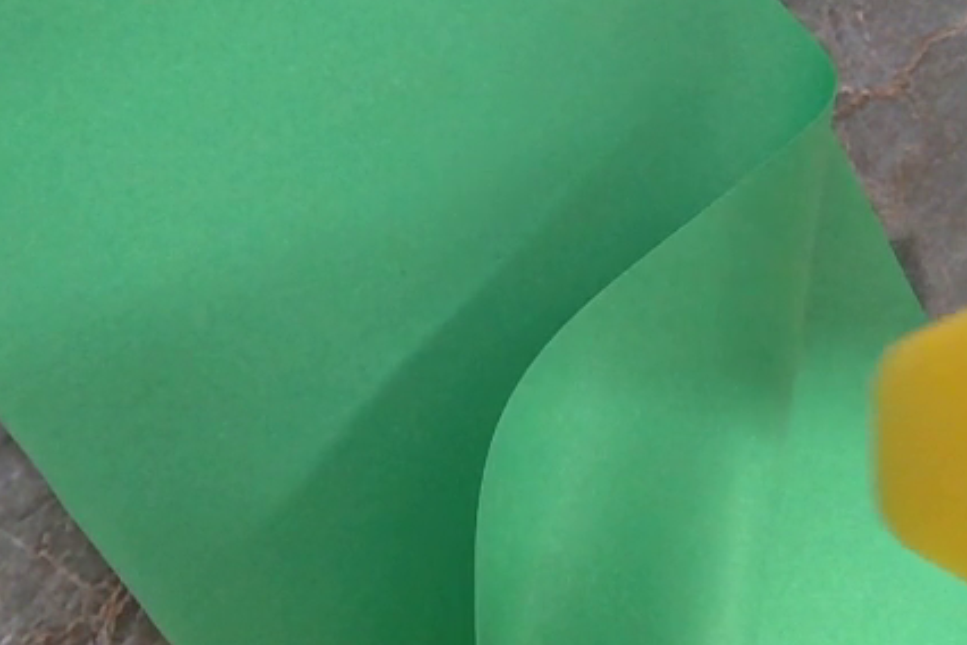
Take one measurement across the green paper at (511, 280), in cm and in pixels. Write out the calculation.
True size ≈ 9.7 cm
Edge pixels: (126, 576), (816, 48)
Size in pixels = √((816 - 126)² + (576 - 48)²) = 869 px
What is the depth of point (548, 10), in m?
0.10
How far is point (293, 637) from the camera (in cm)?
8.8
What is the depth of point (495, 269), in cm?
9.4
